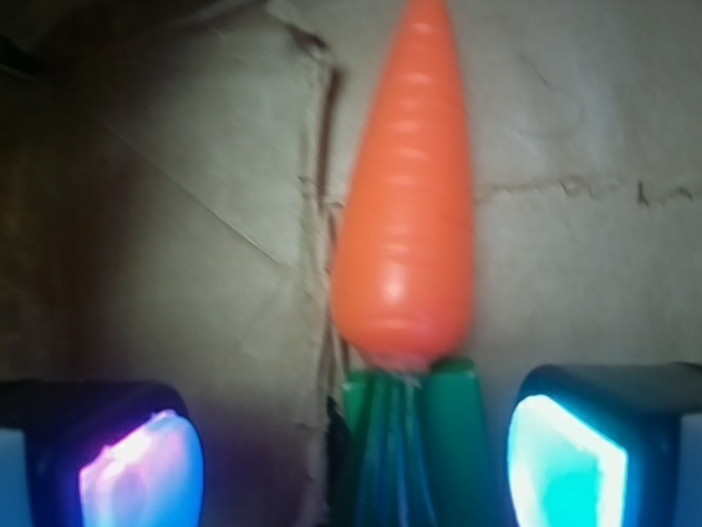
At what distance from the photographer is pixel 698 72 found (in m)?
0.10

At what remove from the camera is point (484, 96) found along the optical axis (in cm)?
10.5

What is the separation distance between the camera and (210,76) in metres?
0.11

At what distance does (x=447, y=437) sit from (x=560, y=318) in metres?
0.04

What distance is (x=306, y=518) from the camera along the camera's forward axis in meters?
0.10

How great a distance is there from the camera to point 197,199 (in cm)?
11.3

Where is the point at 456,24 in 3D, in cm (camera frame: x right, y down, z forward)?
(2.8, -6.4, 10.7)

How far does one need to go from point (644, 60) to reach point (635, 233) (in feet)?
0.15

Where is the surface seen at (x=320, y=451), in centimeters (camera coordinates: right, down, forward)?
(-0.8, 4.8, 10.3)

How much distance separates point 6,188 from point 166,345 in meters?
0.07

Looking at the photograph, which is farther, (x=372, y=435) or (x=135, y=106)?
(x=135, y=106)

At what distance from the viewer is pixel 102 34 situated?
4.65 inches

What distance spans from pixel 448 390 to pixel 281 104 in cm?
8.3

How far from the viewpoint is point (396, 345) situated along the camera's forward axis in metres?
0.08

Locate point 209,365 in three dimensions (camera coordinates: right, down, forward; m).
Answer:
(-0.038, 0.028, 0.109)

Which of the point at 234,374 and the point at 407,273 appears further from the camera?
the point at 234,374

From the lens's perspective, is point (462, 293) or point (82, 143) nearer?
point (462, 293)

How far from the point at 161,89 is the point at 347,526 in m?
0.12

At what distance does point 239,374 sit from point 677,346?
10.9 centimetres

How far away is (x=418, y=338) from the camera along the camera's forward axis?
8.2cm

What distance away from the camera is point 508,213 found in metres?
0.10
